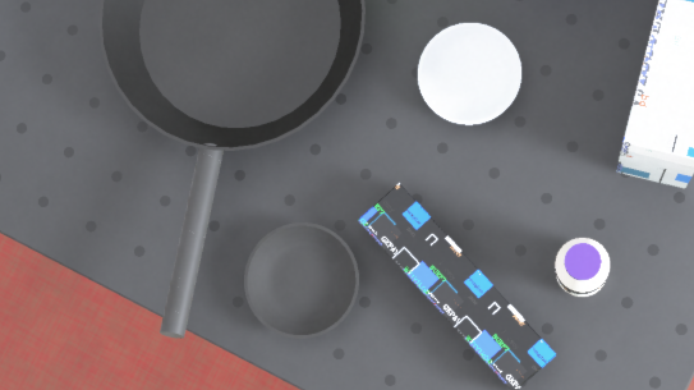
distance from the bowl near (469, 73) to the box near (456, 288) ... 0.2 m.
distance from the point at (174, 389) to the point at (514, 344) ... 1.0 m.
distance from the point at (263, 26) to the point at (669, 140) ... 0.4 m.
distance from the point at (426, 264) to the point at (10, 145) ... 0.4 m.
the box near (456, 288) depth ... 1.5 m.
